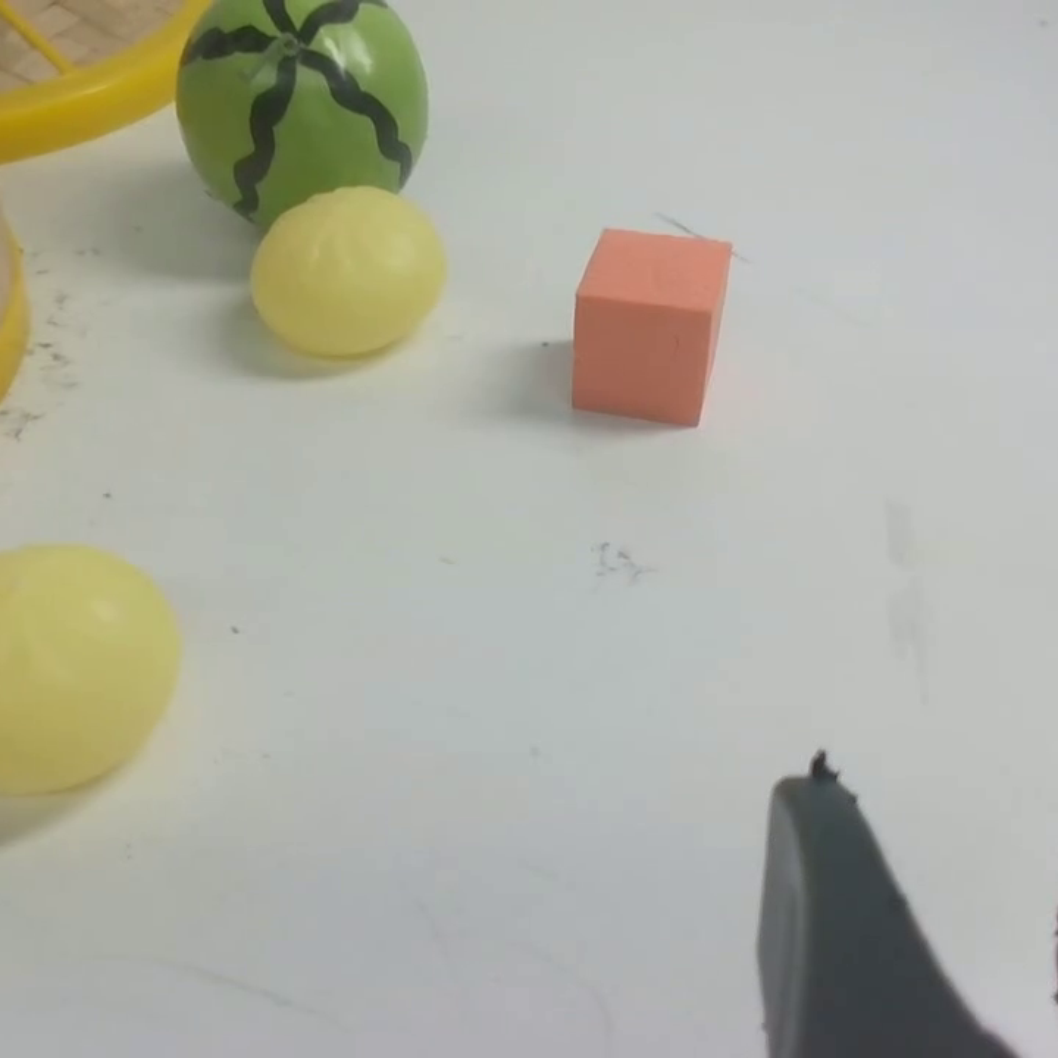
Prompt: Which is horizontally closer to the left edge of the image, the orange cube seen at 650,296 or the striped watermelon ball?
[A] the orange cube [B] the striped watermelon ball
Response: [B]

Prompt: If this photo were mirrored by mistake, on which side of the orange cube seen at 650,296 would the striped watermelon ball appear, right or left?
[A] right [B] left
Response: [A]

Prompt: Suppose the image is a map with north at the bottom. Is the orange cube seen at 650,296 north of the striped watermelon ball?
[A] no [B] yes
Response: [B]

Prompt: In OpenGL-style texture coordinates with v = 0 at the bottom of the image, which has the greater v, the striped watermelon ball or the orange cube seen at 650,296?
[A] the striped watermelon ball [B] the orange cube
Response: [A]

